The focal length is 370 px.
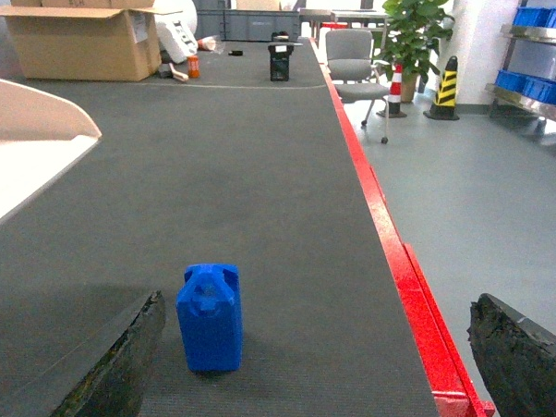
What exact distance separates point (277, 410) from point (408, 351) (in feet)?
0.440

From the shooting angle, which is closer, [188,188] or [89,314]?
[89,314]

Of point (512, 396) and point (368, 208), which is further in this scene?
point (368, 208)

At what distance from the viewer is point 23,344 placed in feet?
1.138

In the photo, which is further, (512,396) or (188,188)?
(188,188)

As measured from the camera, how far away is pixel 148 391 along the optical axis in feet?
1.004

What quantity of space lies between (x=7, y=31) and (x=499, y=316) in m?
1.954

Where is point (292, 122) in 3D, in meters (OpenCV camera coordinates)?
(0.038, -0.232, 1.002)

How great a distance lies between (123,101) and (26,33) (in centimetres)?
56.5

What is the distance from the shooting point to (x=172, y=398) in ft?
0.989

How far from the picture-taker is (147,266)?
453 millimetres

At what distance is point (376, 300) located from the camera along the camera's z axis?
0.403 metres

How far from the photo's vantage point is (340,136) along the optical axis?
0.918m

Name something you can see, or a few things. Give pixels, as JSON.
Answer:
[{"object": "cardboard box", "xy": [82, 39]}, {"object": "office chair", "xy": [352, 62]}, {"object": "striped cone", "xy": [447, 84]}, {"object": "plant", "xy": [418, 20]}]

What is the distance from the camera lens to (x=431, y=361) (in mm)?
337

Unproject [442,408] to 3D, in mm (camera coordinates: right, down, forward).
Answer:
(138, 168, 306)

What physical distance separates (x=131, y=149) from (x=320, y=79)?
0.943 meters

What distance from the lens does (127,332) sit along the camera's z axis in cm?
7.9
